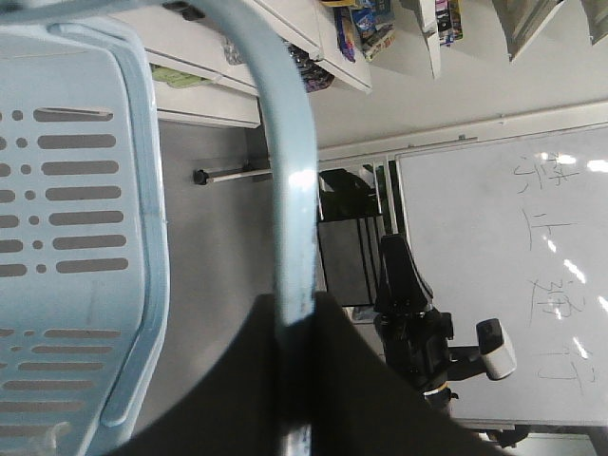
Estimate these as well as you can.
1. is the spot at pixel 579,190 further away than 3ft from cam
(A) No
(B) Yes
(B)
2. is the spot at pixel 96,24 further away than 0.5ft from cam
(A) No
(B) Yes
(B)
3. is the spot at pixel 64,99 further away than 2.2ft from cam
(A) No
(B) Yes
(A)
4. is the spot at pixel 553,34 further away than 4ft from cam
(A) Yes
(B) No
(A)
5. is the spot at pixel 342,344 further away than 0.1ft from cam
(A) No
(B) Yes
(B)
